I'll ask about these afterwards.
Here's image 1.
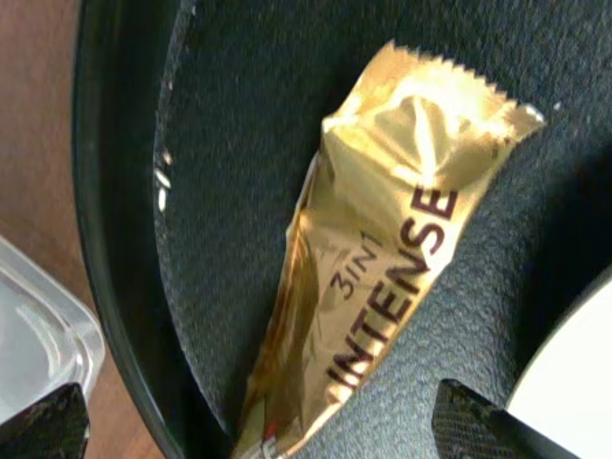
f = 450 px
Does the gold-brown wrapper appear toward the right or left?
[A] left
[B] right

[B] right

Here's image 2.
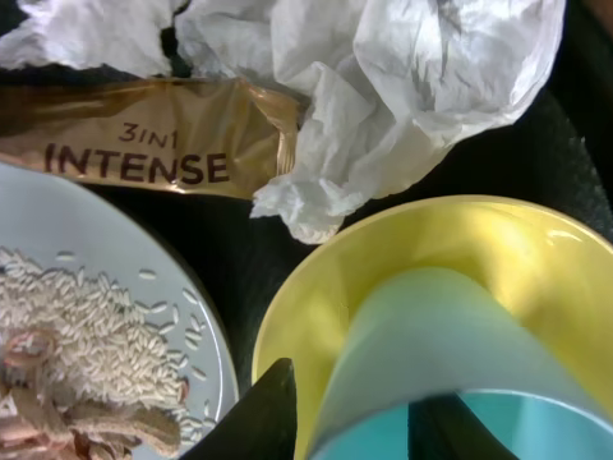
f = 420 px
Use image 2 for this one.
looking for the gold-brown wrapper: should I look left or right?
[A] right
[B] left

[B] left

